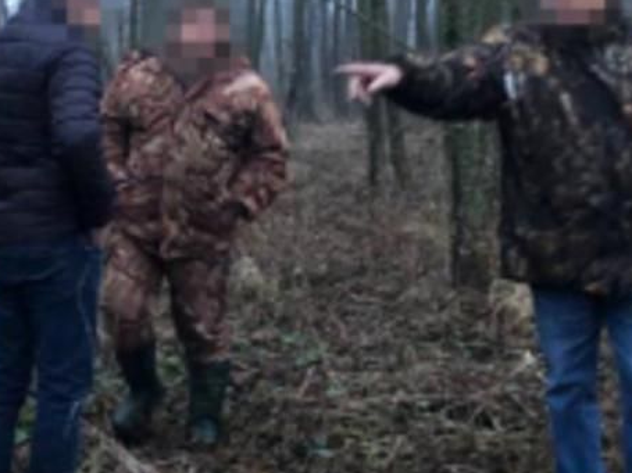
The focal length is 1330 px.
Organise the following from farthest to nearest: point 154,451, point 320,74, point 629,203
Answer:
1. point 320,74
2. point 154,451
3. point 629,203

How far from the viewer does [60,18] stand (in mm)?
4147

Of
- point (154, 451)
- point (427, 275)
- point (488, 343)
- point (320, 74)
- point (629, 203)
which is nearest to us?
point (629, 203)

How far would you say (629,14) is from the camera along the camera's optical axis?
166 inches

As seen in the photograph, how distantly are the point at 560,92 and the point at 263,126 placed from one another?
1.41 meters

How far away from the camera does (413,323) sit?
7265 millimetres

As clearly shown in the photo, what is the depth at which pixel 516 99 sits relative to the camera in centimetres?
420

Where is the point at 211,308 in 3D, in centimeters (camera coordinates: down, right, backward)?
(29, -41, -527)

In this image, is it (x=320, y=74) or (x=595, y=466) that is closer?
(x=595, y=466)

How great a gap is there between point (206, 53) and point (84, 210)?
1.20m

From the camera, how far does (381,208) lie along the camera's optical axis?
464 inches

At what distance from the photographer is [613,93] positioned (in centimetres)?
412

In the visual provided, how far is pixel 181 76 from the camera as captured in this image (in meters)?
5.20

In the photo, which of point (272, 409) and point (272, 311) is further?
point (272, 311)

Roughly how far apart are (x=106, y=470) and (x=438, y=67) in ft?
6.05

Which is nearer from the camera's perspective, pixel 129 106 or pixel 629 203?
pixel 629 203

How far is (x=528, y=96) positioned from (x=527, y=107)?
34 mm

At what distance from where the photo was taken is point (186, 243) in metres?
5.18

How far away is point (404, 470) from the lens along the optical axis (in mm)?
4890

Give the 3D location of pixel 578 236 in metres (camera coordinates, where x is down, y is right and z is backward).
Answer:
(0.00, 0.78, -4.14)

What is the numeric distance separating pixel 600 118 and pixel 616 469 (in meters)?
1.44

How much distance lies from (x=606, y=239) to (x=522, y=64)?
1.93 ft

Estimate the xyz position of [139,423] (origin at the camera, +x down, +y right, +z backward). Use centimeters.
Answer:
(75, -71, -529)
